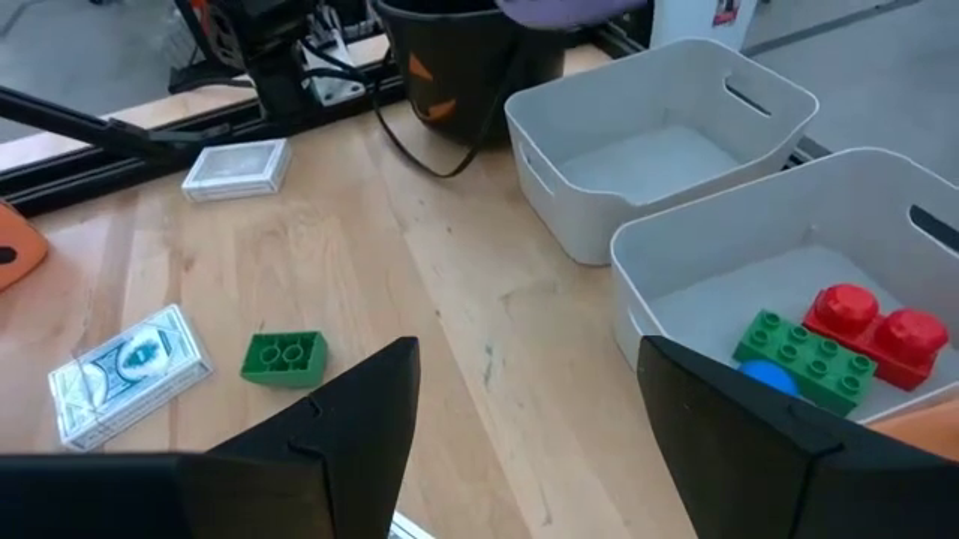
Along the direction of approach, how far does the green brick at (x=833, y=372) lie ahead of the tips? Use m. 0.13
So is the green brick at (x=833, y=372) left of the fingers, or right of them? right
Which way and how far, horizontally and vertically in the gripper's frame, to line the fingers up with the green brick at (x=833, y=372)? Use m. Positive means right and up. 0.19, -0.09
